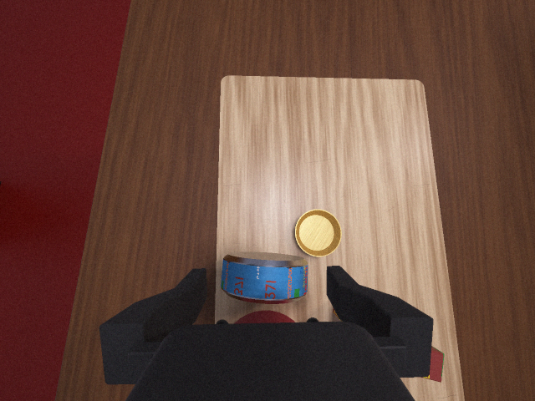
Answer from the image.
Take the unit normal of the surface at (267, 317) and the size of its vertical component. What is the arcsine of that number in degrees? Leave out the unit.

0

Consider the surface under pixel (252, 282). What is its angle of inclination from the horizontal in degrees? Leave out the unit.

16

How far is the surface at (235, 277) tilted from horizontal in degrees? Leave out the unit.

39

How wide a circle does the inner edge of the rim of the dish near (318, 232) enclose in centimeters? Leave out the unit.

5

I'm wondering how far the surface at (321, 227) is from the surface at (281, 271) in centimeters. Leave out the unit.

11

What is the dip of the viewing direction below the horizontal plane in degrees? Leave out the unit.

81

